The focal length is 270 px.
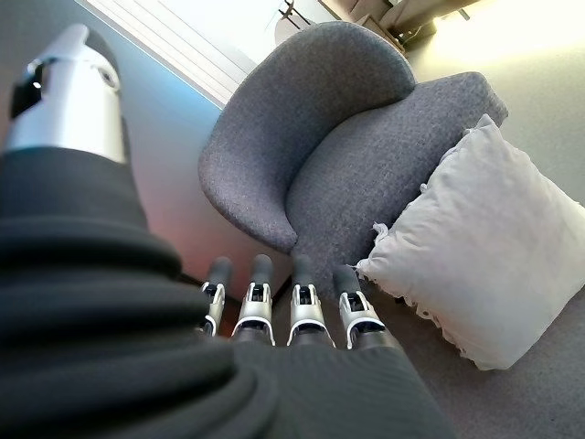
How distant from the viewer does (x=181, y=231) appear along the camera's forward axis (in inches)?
50.34

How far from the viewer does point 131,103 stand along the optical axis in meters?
1.08

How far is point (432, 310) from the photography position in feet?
1.94

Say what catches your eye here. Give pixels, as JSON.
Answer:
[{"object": "grey armchair", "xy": [320, 156]}, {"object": "floor", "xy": [539, 402]}, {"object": "white cushion", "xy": [484, 265]}]

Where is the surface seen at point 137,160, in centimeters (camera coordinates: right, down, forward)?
(-55.2, -26.2, 114.4)

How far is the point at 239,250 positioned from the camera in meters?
1.38

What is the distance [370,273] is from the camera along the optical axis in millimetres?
590

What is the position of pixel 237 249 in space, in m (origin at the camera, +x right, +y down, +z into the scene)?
(-0.159, 0.136, 1.378)

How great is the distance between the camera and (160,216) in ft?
4.04

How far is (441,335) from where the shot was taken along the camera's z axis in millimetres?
709

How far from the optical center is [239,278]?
4.692 ft
